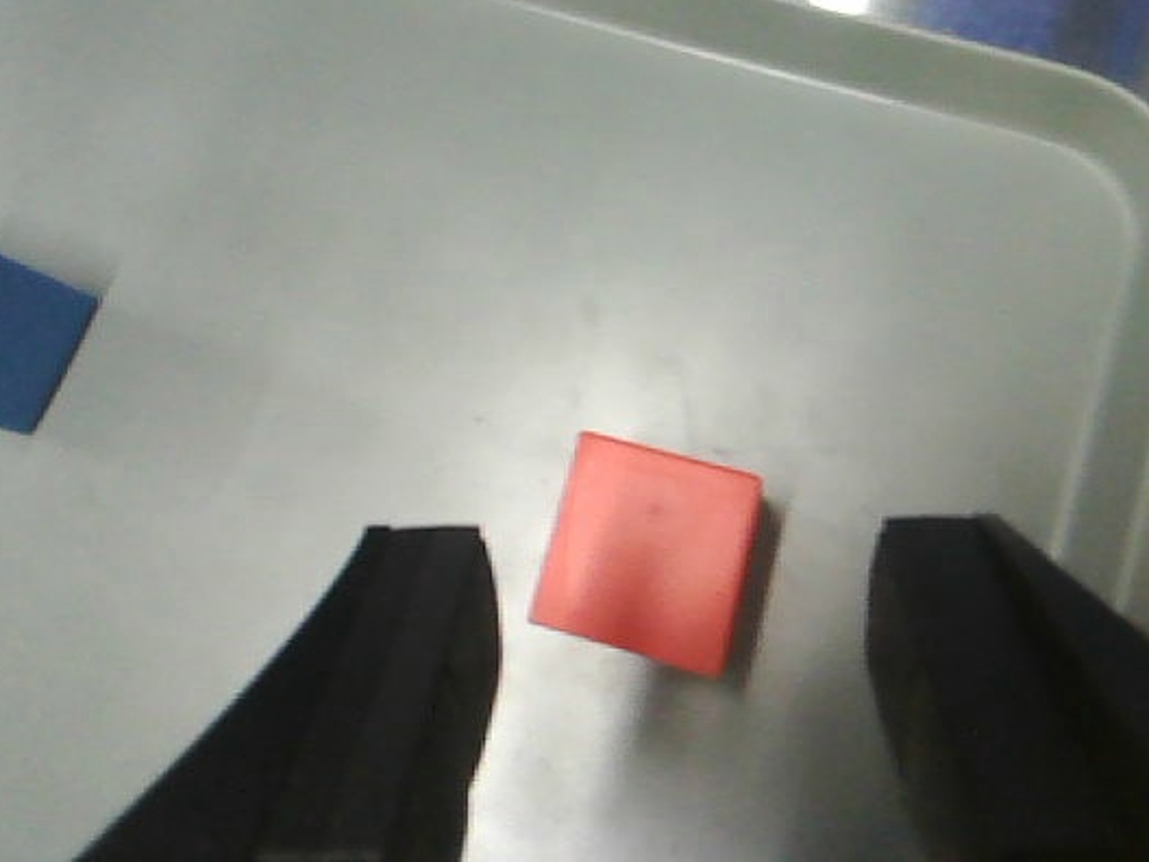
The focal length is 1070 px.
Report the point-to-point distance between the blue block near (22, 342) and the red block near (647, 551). 15.2cm
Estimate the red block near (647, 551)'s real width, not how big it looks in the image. 3.6cm
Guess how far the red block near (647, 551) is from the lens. 19.4cm
